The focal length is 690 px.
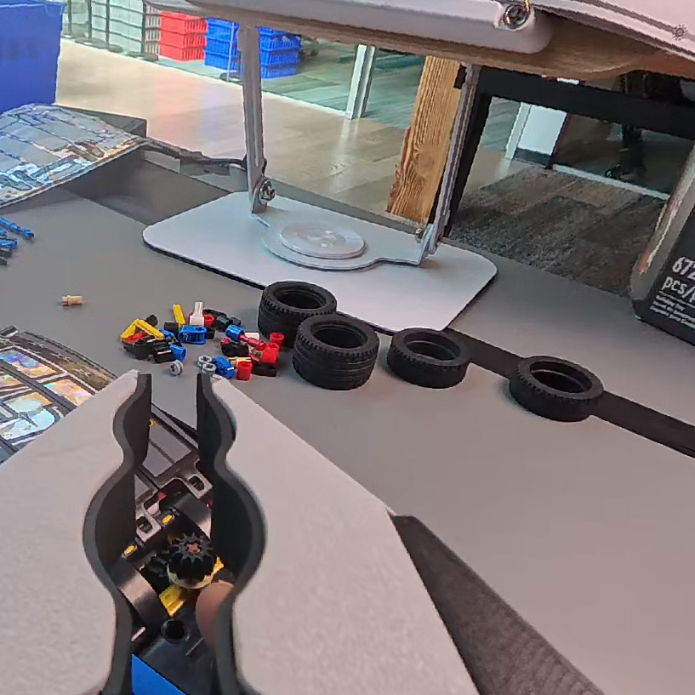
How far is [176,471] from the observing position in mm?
192

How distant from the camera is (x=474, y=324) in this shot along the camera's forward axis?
0.469m

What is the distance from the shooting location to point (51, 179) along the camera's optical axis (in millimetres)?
533

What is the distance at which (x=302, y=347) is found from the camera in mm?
365

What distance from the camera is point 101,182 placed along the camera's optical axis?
59.2 cm

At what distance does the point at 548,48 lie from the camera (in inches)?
15.49

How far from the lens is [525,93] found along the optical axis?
1720mm

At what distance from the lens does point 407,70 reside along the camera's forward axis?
550.3 cm

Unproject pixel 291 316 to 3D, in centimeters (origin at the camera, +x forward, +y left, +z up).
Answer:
(38.8, 3.4, 1.6)

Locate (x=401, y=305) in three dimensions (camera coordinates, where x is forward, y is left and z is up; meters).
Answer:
(0.463, -0.029, 0.024)

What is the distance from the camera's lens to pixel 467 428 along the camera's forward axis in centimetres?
35.9
